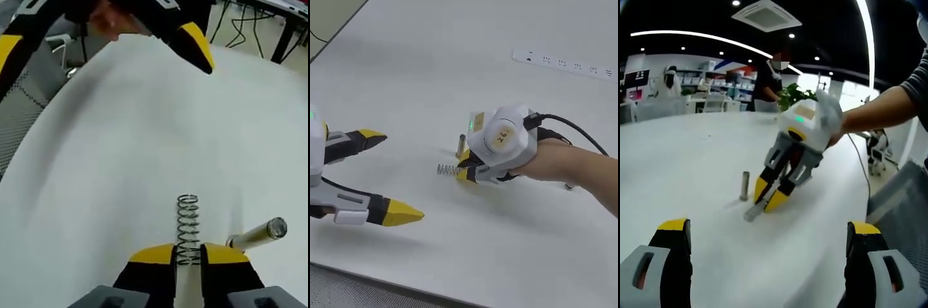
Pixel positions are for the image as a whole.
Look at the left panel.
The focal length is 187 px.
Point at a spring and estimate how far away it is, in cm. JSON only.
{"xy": [187, 220], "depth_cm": 13.3}
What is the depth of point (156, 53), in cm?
28.2
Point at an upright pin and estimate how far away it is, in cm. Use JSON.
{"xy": [256, 236], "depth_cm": 9.1}
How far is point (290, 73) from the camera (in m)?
0.331
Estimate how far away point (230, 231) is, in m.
0.132
